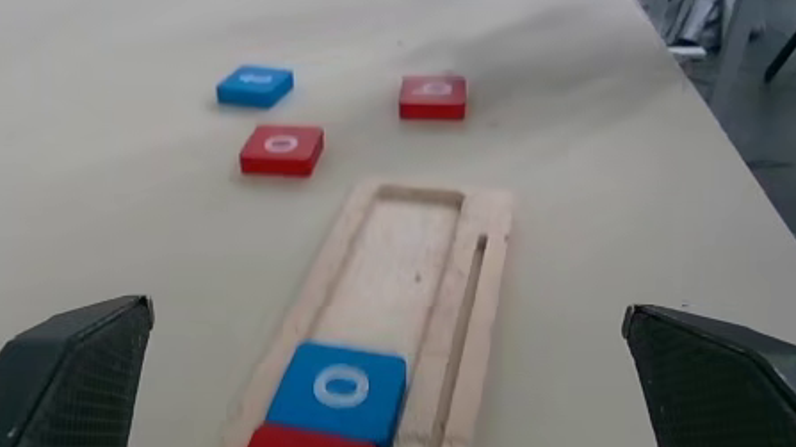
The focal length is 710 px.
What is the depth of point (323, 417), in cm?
17.9
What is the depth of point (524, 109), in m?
0.355
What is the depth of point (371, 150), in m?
0.324
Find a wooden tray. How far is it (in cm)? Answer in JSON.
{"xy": [405, 276], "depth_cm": 23.9}
